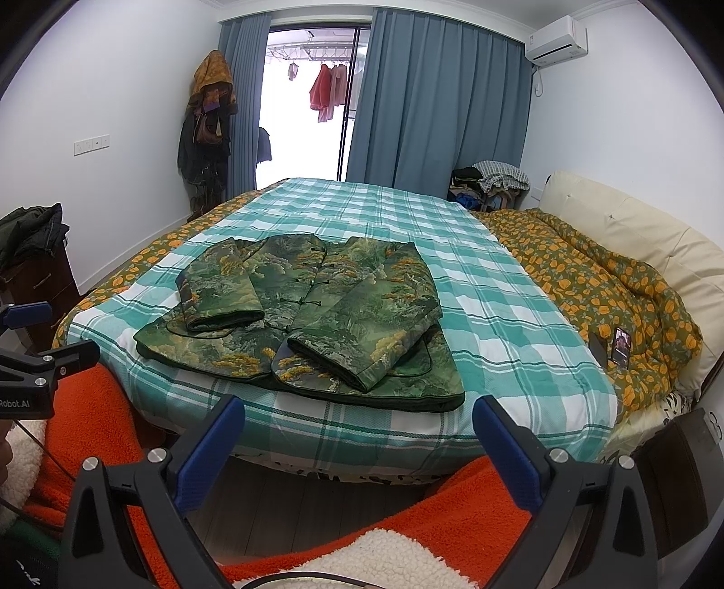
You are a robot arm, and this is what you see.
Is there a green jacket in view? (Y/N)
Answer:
Y.
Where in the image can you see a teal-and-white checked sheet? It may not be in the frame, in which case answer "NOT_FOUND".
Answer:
(497, 317)
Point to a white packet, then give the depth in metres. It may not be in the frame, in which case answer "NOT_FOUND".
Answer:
NOT_FOUND
